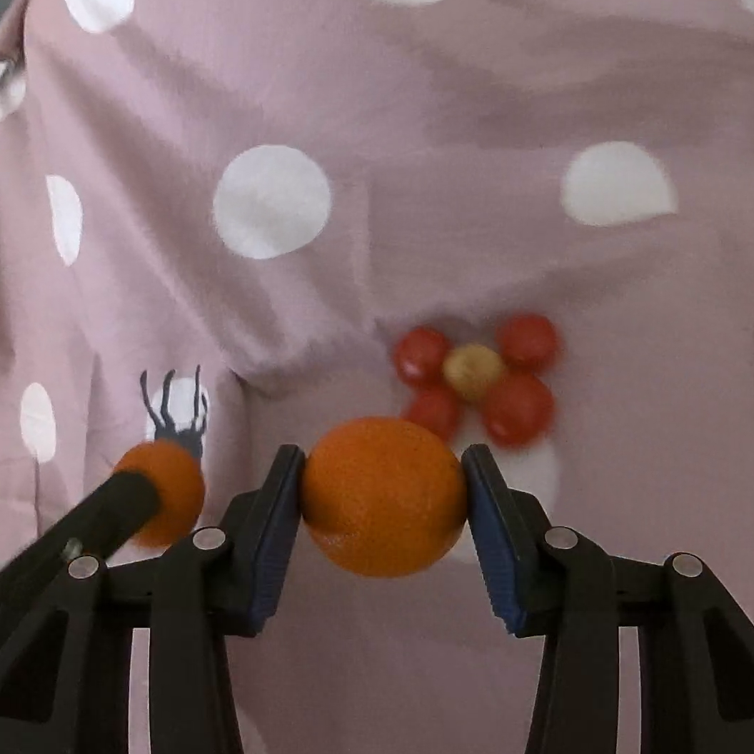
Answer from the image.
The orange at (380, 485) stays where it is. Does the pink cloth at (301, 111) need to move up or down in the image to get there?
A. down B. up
A.
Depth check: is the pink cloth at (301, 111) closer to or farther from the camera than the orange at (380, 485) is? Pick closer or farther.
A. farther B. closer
A.
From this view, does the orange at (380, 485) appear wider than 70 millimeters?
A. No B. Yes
A.
